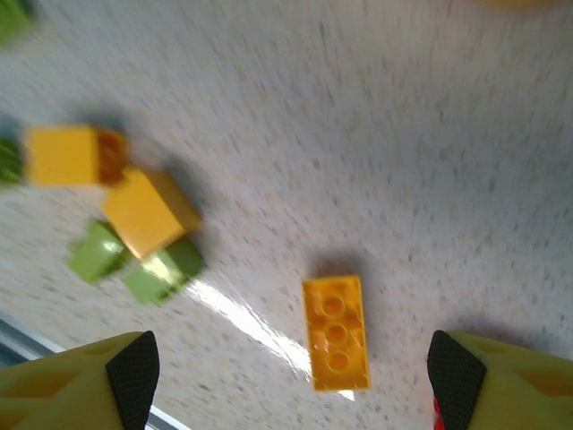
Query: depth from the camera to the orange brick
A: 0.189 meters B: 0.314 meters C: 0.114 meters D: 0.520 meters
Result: A
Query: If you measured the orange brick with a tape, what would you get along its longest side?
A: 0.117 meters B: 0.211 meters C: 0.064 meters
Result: C
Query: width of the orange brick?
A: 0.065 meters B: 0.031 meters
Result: B
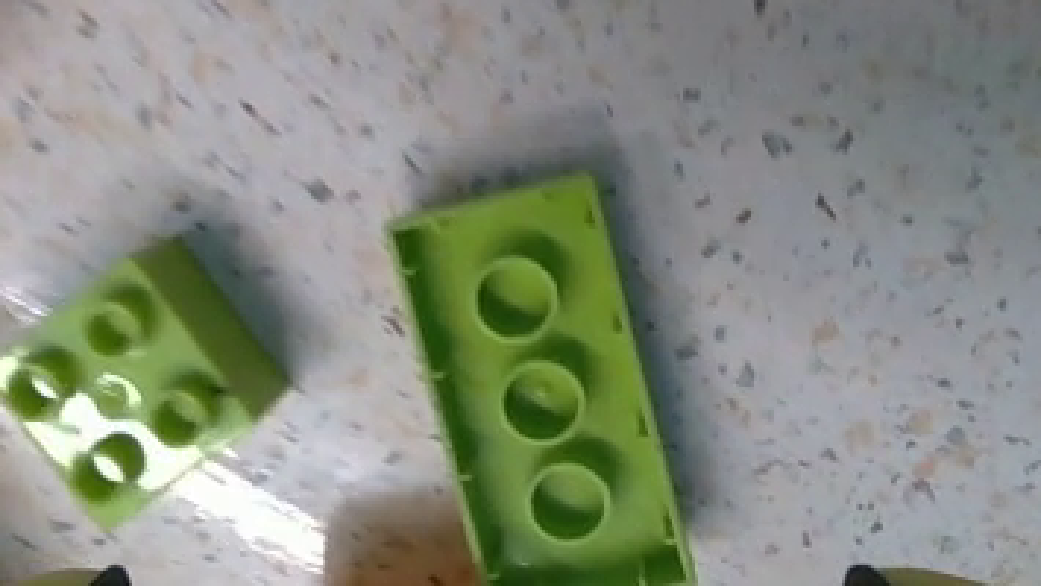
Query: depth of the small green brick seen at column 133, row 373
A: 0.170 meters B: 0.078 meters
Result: A
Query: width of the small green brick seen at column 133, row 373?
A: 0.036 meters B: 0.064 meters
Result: A
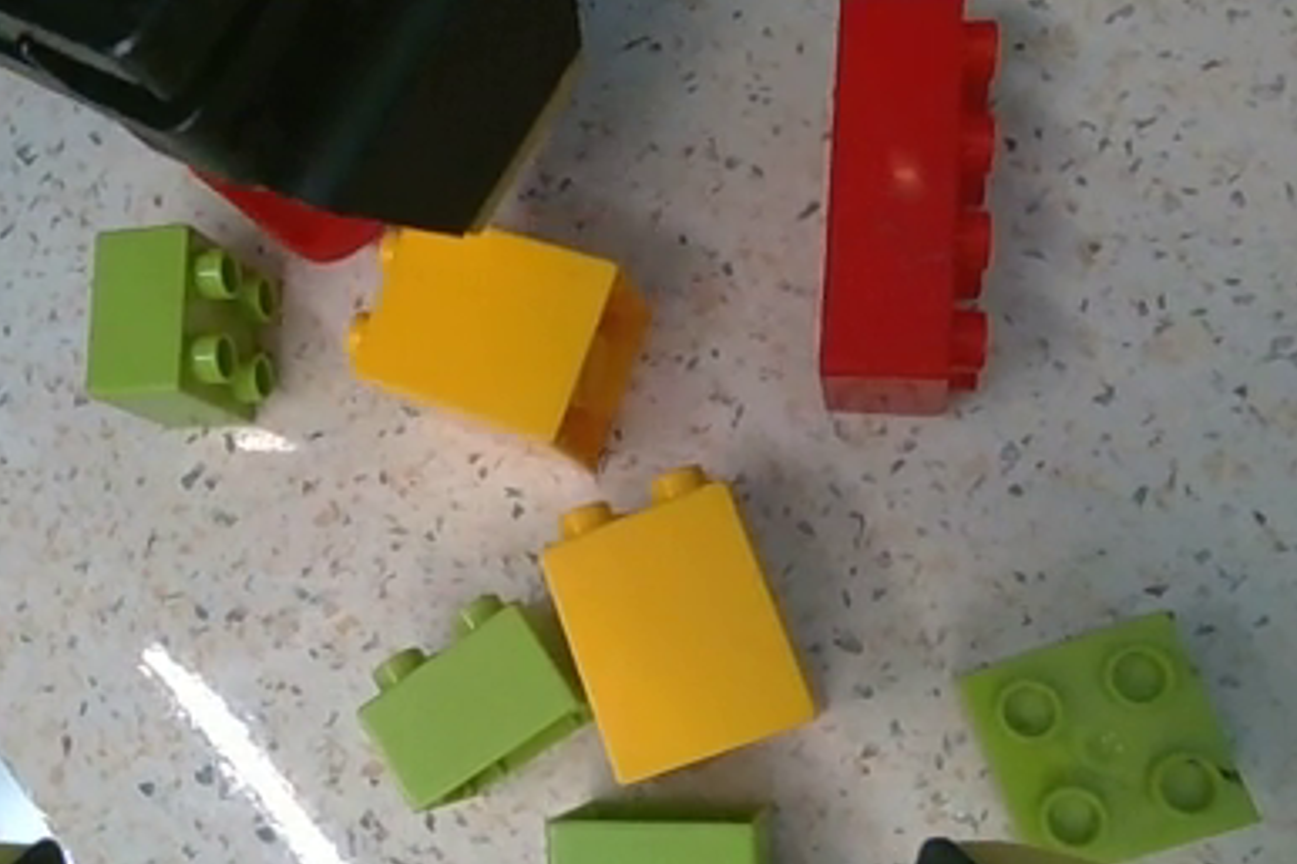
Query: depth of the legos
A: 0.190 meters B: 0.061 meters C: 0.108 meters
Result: A
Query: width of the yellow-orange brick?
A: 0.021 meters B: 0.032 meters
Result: B
